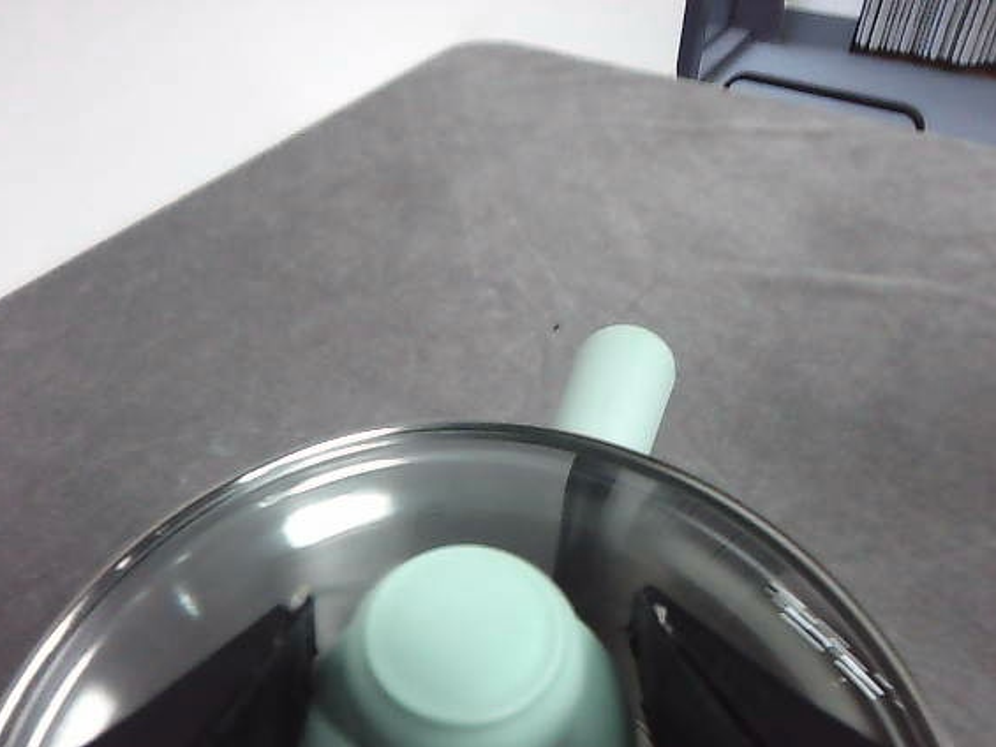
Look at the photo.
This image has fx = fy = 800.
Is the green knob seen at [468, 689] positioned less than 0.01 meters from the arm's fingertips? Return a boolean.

False

